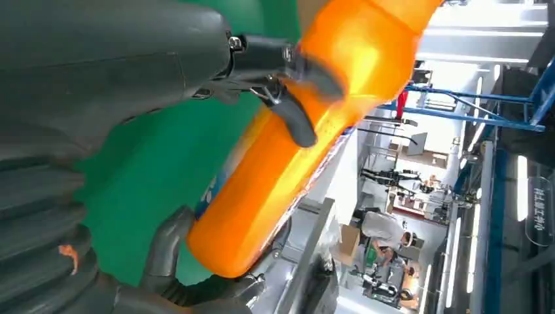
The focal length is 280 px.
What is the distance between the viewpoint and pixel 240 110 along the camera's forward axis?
54.2 cm

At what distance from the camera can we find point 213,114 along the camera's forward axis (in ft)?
1.561

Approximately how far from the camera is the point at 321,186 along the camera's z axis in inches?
50.65
